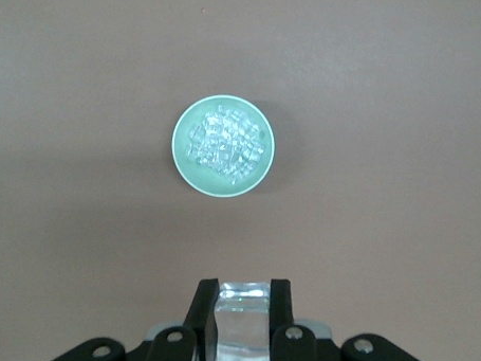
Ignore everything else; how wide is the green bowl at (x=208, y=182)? Roughly 13.6 centimeters
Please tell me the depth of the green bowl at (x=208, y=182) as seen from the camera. Roughly 56.6 centimeters
